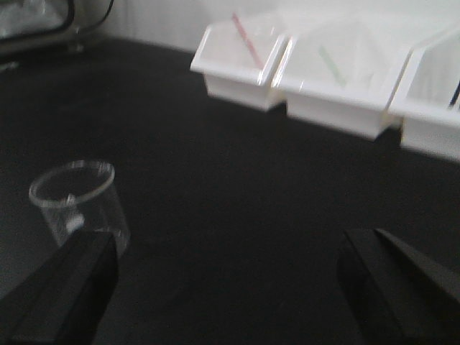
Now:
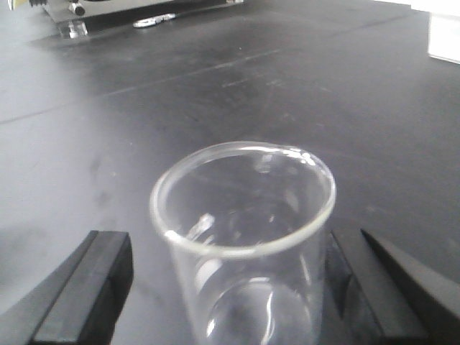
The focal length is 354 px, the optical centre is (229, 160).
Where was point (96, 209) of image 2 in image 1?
out of view
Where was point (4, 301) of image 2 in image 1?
out of view
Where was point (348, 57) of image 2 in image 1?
[158, 97]
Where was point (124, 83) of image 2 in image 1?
out of view
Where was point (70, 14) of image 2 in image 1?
out of view
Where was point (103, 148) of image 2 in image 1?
out of view
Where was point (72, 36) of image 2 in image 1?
out of view
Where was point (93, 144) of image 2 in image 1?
out of view
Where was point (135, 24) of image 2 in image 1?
out of view
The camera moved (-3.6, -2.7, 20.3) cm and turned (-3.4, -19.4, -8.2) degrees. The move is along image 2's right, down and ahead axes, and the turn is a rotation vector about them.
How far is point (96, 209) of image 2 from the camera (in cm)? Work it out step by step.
Same point in image 1: out of view, so can't triangulate
Estimated depth ≈ 23.4 cm
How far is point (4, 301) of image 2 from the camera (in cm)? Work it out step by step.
Same point in image 1: out of view, so can't triangulate
Estimated depth ≈ 17.8 cm
